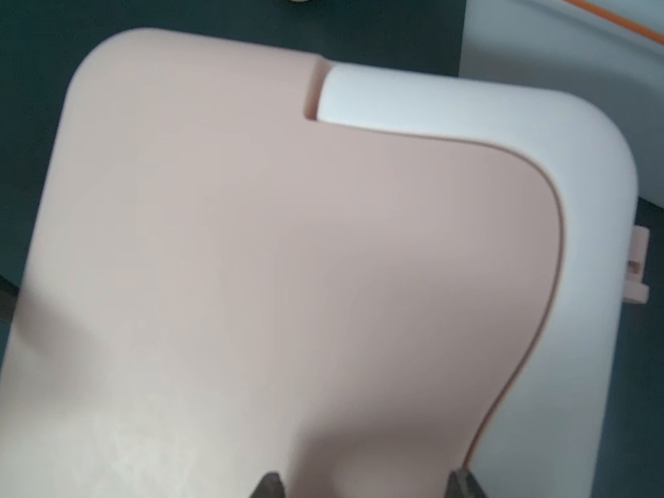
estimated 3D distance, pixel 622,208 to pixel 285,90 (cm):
8
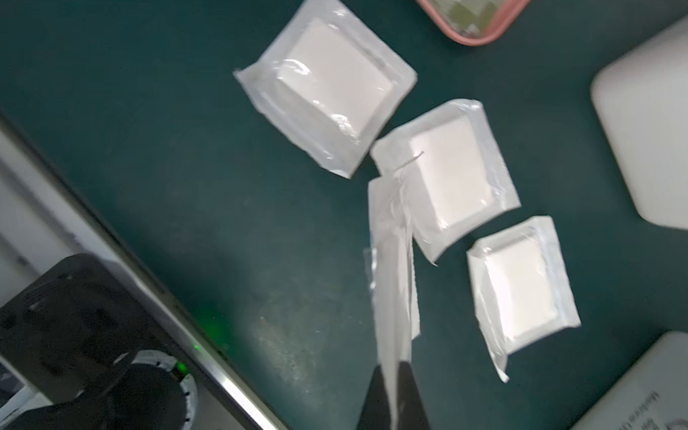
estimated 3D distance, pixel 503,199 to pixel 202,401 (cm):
27
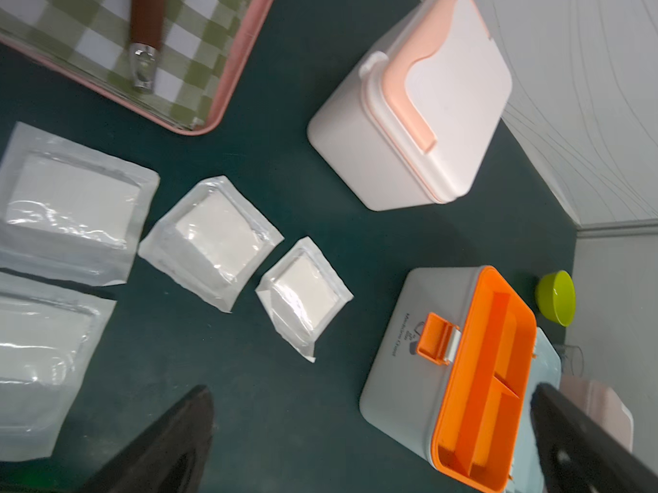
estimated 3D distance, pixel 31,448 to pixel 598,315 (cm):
103
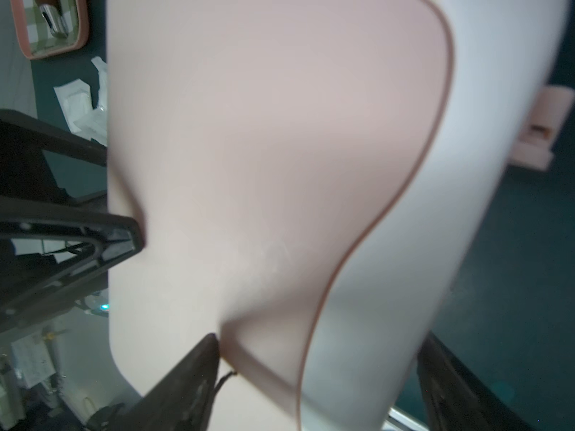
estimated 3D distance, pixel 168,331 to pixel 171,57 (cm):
12
